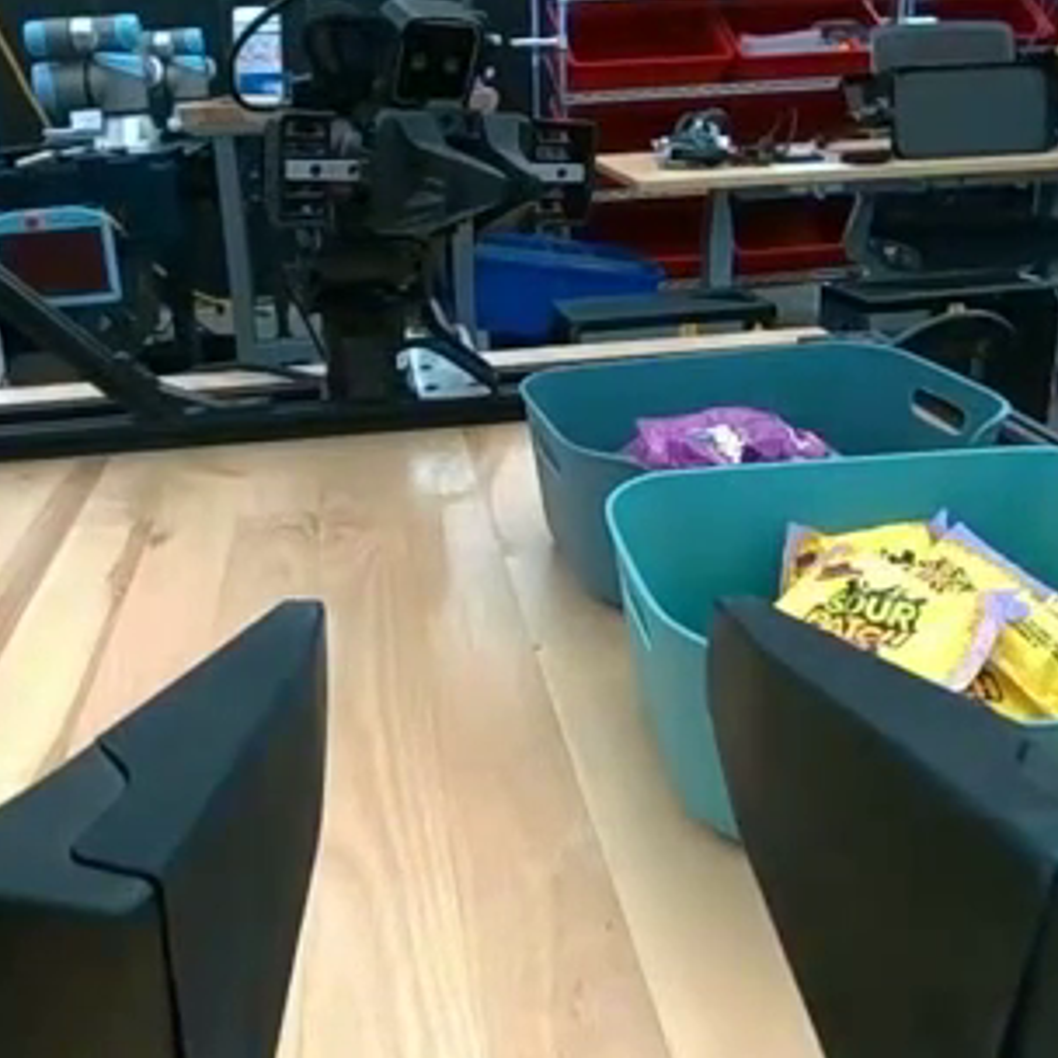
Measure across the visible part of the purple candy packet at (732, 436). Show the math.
Physical size ≈ 7.9 cm
Opposite edges: (630, 444), (800, 431)
Apparent size = √((800 − 630)² + (444 − 431)²) = 170 px
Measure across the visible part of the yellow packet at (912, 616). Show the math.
Physical size ≈ 6.5 cm
Opposite edges: (808, 574), (989, 647)
Apparent size = √((989 − 808)² + (647 − 574)²) = 195 px
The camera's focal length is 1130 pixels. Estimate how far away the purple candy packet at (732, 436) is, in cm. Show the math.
Distance from the camera = focal length × physical size / apparent size = 1130 × 7.9 / 170 = 52.5 cm
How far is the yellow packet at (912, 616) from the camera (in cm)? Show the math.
Distance from the camera = focal length × physical size / apparent size = 1130 × 6.5 / 195 = 37.7 cm
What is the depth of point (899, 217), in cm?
316.5
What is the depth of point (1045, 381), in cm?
261.8
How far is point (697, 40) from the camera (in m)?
3.496
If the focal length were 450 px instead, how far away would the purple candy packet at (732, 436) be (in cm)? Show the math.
Distance from the camera = focal length × physical size / apparent size = 450 × 7.9 / 170 = 20.9 cm
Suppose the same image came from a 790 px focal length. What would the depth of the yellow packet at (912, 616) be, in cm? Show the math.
Distance from the camera = focal length × physical size / apparent size = 790 × 6.5 / 195 = 26.3 cm
